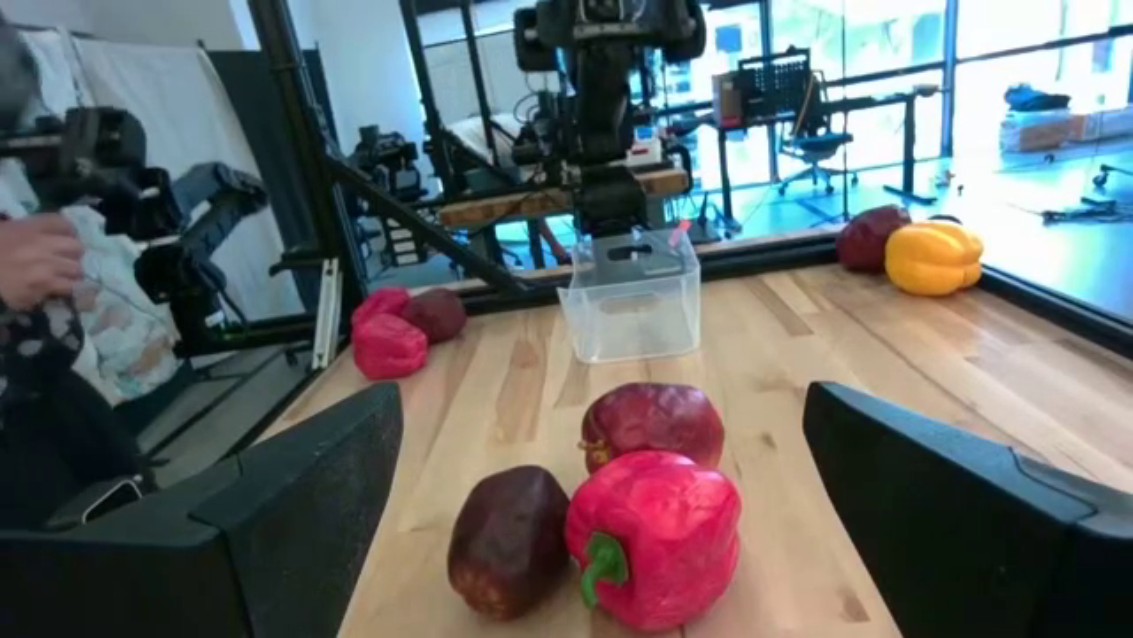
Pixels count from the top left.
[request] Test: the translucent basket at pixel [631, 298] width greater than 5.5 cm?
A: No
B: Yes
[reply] B
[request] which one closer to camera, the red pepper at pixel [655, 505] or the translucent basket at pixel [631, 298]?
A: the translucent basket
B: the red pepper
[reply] B
